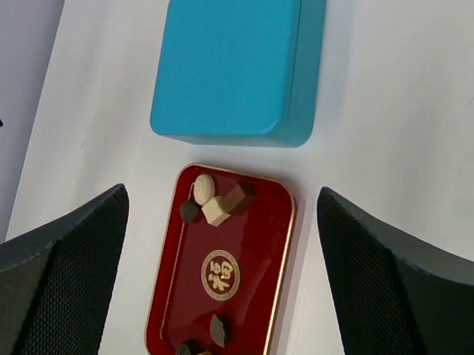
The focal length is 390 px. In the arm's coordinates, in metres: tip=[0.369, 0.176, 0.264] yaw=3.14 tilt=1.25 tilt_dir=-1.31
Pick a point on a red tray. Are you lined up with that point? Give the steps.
Red tray: pixel (257, 236)
Where the gripper would land if it went straight down: (395, 236)
Gap right in the picture ≈ -0.142 m
Gap up in the picture ≈ 0.006 m
Picture right, in the arm's axes = (cos(yaw), sin(yaw)) = (cos(3.14), sin(3.14)) = (-1.000, 0.002)
Picture up, in the arm's axes = (-sin(yaw), cos(yaw)) = (-0.002, -1.000)
Move = gap right × picture right + gap up × picture up = -0.142 × (-1.000, 0.002) + 0.006 × (-0.002, -1.000) = (0.142, -0.006) m
New position = tip + move = (0.369, 0.176) + (0.142, -0.006) = (0.511, 0.170) m
Distance to move = √(0.142² + (-0.006)²) = 0.142 m
Lined up (within 0.02 m)? 0.142 ≥ 0.02, so no
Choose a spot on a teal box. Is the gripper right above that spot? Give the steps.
Teal box: pixel (237, 84)
Where the gripper would land if it went straight down: (395, 236)
Gap right in the picture ≈ -0.117 m
Gap up in the picture ≈ 0.150 m
Picture right, in the arm's axes = (cos(yaw), sin(yaw)) = (cos(3.14), sin(3.14)) = (-1.000, 0.002)
Picture up, in the arm's axes = (-sin(yaw), cos(yaw)) = (-0.002, -1.000)
Move = gap right × picture right + gap up × picture up = -0.117 × (-1.000, 0.002) + 0.150 × (-0.002, -1.000) = (0.117, -0.150) m
New position = tip + move = (0.369, 0.176) + (0.117, -0.150) = (0.486, 0.026) m
Distance to move = √(0.117² + (-0.150)²) = 0.190 m
Lined up (within 0.02 m)? 0.190 ≥ 0.02, so no
